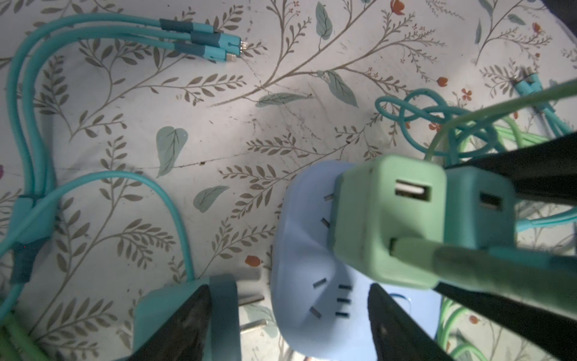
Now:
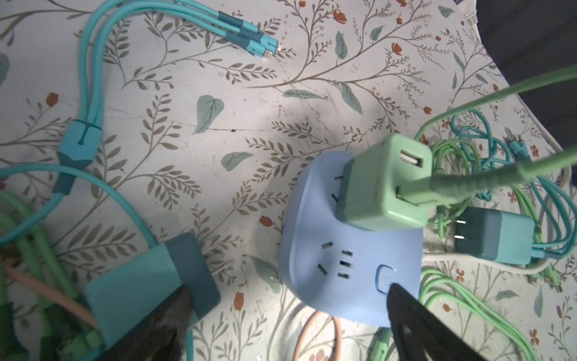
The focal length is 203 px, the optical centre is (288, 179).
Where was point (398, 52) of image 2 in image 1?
[400, 11]
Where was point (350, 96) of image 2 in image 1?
[340, 86]
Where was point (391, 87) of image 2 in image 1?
[392, 61]
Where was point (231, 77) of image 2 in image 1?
[191, 97]
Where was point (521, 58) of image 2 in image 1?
out of view
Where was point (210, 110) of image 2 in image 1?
[173, 145]
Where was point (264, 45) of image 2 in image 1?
[223, 48]
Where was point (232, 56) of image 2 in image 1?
[189, 70]
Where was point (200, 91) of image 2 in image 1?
[157, 124]
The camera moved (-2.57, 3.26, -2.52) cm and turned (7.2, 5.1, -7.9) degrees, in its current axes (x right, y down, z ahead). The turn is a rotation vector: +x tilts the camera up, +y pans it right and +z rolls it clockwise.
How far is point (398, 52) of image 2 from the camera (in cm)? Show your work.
Same point in image 1: (400, 11)
Lens distortion: small, but non-square pixels can throw off triangulation
Depth ≈ 23.1 cm
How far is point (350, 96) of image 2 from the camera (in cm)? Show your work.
Same point in image 1: (340, 86)
Lens distortion: small, but non-square pixels can throw off triangulation
Depth ≈ 19.7 cm
